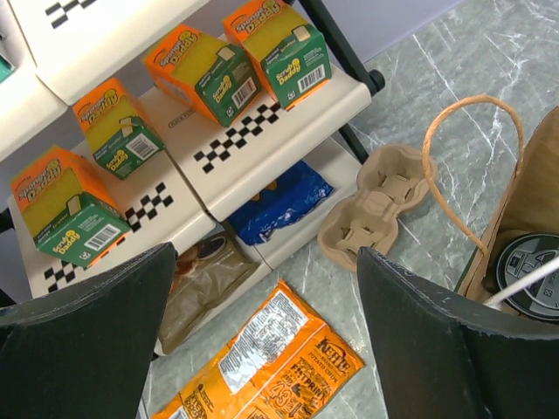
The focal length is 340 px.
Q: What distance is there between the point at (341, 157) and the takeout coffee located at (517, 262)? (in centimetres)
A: It comes to 32.2 cm.
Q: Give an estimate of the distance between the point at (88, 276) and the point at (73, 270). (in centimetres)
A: ~2.6 cm
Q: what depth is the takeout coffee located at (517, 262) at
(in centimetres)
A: Roughly 34.7 cm.
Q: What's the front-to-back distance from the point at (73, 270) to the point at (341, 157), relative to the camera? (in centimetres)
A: Looks like 19.6 cm.
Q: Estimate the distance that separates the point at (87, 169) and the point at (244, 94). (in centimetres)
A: About 21.4 cm apart.
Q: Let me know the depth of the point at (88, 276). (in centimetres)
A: About 39.4 cm.
